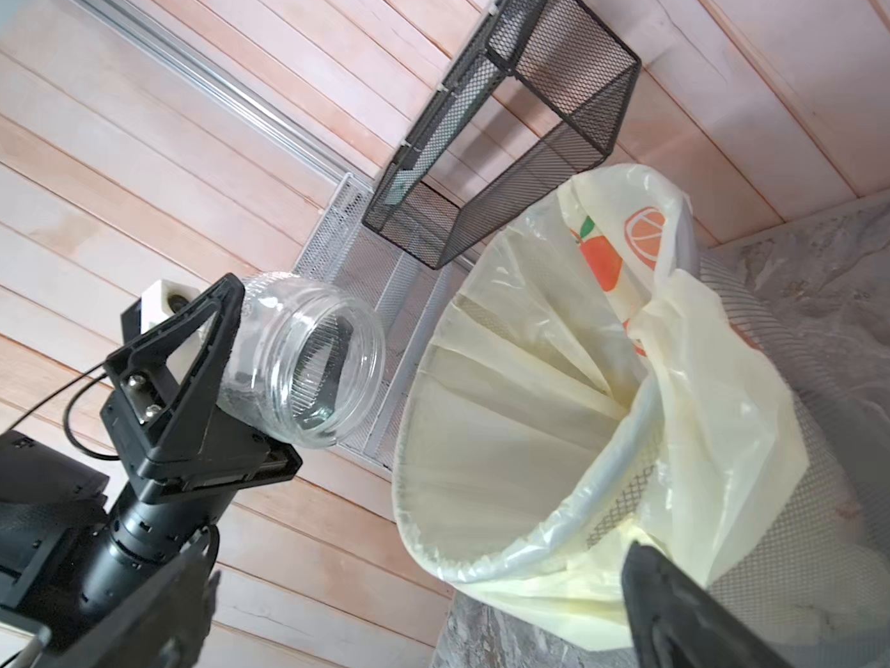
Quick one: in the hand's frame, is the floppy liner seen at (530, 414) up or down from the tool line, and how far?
The up/down offset of the floppy liner seen at (530, 414) from the tool axis, in the gripper's frame, is 15.4 cm down.
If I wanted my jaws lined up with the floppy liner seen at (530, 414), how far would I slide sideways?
9.7 cm to the right to line up with the floppy liner seen at (530, 414).
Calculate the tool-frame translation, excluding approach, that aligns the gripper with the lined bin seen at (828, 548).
To line the gripper up with the lined bin seen at (828, 548) in its own frame, it should move 22.7 cm to the right and 12.1 cm down.
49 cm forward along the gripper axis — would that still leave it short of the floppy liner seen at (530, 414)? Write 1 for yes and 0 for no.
0
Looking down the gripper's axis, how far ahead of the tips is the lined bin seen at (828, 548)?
10.2 cm in the pointing direction.
